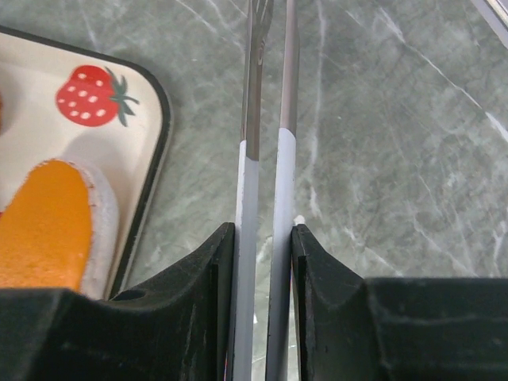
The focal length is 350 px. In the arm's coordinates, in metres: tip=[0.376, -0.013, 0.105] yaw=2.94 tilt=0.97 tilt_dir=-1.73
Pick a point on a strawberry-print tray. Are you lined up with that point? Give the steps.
Strawberry-print tray: pixel (86, 110)
Where the gripper would land, going straight down: (280, 228)
Error right in the image ≈ -0.148 m
Error up in the image ≈ 0.088 m
Image right, in the arm's axes = (cos(yaw), sin(yaw)) = (cos(2.94), sin(2.94)) = (-0.980, 0.200)
Image up, in the arm's axes = (-sin(yaw), cos(yaw)) = (-0.200, -0.980)
Move = error right × image right + error up × image up = -0.148 × (-0.980, 0.200) + 0.088 × (-0.200, -0.980) = (0.127, -0.116) m
New position = tip + move = (0.376, -0.013) + (0.127, -0.116) = (0.503, -0.129) m
Length of the move = √(0.127² + (-0.116)²) = 0.172 m
Lined up (within 0.02 m)? 0.172 ≥ 0.02, so no
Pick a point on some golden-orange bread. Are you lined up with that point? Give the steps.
Golden-orange bread: pixel (51, 242)
Where the gripper would land, going straight down: (280, 228)
Error right in the image ≈ -0.138 m
Error up in the image ≈ -0.008 m
Image right, in the arm's axes = (cos(yaw), sin(yaw)) = (cos(2.94), sin(2.94)) = (-0.980, 0.200)
Image up, in the arm's axes = (-sin(yaw), cos(yaw)) = (-0.200, -0.980)
Move = error right × image right + error up × image up = -0.138 × (-0.980, 0.200) + (-0.008) × (-0.200, -0.980) = (0.137, -0.020) m
New position = tip + move = (0.376, -0.013) + (0.137, -0.020) = (0.513, -0.033) m
Length of the move = √(0.137² + (-0.020)²) = 0.138 m
Lined up (within 0.02 m)? 0.138 ≥ 0.02, so no
